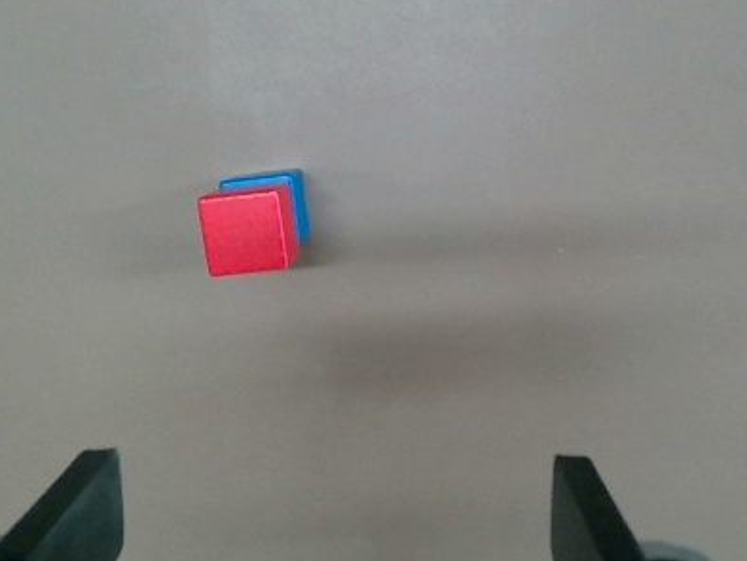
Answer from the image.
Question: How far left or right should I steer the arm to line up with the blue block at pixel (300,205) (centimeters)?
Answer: 4.8 centimeters left, more or less.

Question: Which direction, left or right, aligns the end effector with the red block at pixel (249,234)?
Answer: Going by the photo, left.

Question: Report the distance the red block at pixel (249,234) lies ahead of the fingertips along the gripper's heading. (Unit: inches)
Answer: The red block at pixel (249,234): 11.0 inches.

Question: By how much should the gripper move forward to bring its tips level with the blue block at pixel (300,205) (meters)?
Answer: Approx. 0.345 meters.

